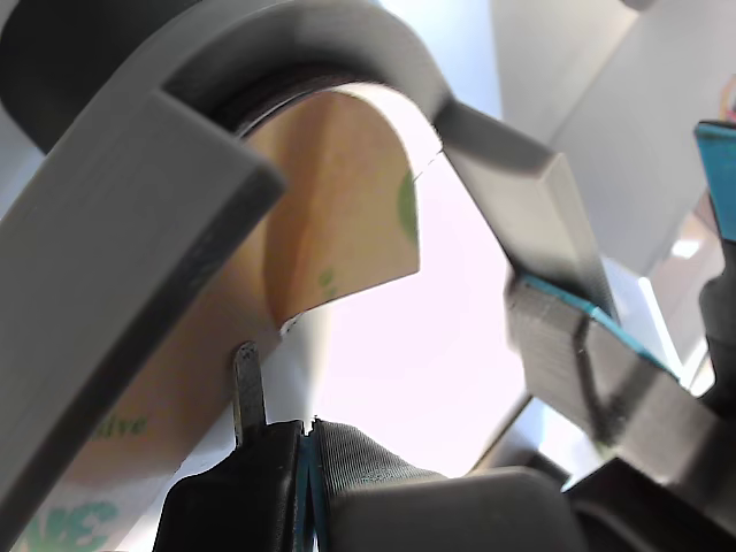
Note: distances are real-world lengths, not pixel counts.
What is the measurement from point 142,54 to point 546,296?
0.292 ft

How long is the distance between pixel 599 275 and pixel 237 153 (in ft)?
0.312

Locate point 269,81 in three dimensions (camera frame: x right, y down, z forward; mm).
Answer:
(-14, -27, 96)

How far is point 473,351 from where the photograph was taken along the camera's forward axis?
0.541 feet

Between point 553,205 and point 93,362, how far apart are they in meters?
0.077

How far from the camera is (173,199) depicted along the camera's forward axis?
0.076 m

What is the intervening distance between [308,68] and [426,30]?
168 millimetres

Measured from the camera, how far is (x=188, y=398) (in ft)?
0.353

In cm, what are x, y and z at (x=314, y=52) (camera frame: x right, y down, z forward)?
(-0.9, -3.2, 10.0)

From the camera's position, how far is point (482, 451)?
0.201 meters

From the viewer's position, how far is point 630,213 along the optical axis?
317 mm

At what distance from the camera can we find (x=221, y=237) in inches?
2.97

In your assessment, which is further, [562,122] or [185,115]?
[562,122]

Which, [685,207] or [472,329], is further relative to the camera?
[685,207]

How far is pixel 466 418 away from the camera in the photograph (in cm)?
18.1

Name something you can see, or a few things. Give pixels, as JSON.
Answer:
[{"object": "white panel", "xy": [403, 346]}, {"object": "protective film", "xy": [335, 196]}, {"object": "narrow metal blade", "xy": [247, 385]}]

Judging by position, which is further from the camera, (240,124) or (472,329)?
(472,329)

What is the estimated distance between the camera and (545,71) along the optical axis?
31.3cm
